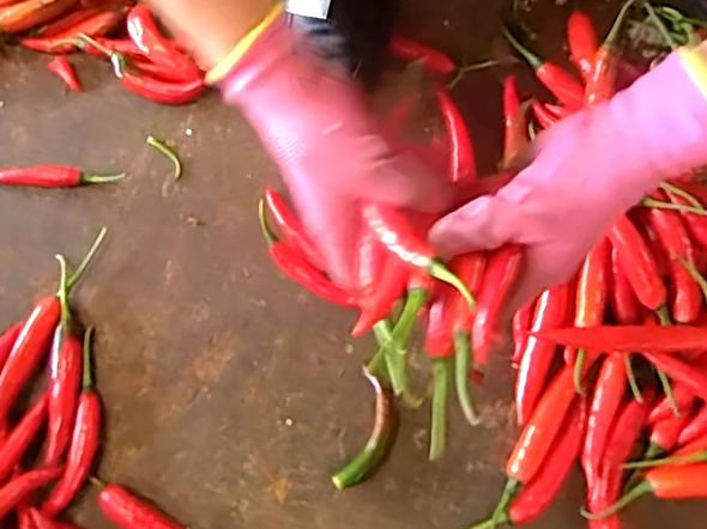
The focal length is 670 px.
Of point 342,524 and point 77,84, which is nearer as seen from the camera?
point 342,524

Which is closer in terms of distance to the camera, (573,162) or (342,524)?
(573,162)

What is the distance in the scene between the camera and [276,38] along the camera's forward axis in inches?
14.00

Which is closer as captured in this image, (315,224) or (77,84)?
(315,224)

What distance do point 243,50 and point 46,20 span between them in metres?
0.307

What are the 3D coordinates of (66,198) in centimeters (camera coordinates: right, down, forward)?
(-23.8, -5.5, 53.9)

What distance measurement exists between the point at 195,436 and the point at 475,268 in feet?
0.837

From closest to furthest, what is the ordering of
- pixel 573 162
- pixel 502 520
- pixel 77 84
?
pixel 573 162, pixel 502 520, pixel 77 84

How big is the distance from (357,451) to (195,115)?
11.93 inches

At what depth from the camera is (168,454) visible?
49.5 centimetres

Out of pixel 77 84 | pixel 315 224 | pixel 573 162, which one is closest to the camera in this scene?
pixel 573 162

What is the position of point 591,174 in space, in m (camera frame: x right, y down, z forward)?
(0.116, -0.045, 0.341)

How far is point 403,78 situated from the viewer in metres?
0.584

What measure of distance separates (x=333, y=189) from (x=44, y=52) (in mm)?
350

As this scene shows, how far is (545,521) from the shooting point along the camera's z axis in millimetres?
500

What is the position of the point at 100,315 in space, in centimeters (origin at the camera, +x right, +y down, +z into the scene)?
(-19.9, 4.0, 51.3)

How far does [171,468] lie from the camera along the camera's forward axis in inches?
19.38

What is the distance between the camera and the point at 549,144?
0.368 meters

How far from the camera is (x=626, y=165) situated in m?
0.336

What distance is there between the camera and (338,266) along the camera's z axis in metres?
0.411

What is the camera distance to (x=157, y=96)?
1.799 ft

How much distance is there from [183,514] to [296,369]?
134 mm

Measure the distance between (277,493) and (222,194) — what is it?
23.9cm
